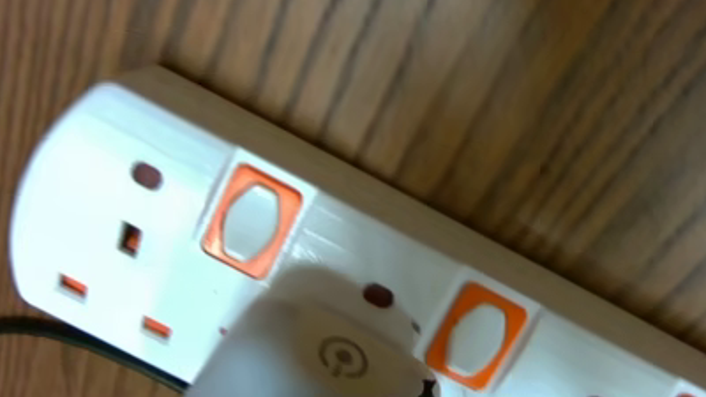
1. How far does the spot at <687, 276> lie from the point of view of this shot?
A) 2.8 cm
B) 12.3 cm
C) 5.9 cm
B
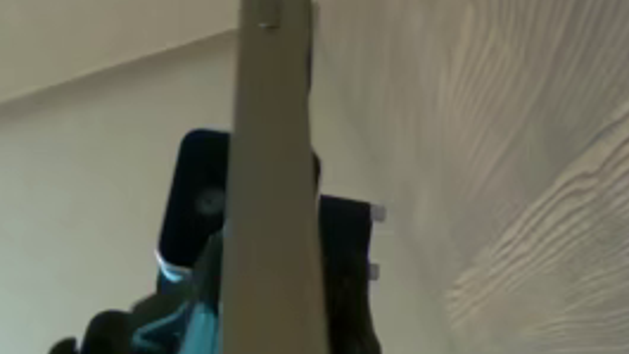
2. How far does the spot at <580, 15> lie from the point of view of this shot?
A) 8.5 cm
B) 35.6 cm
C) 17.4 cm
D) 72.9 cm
B
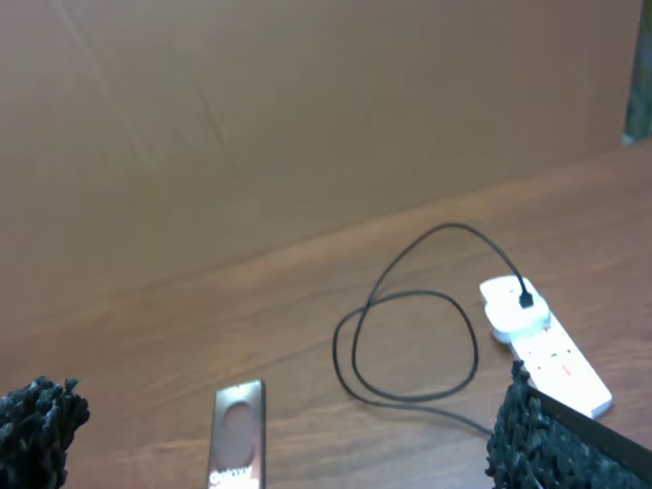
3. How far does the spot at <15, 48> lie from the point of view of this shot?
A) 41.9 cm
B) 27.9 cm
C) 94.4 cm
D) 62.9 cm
D
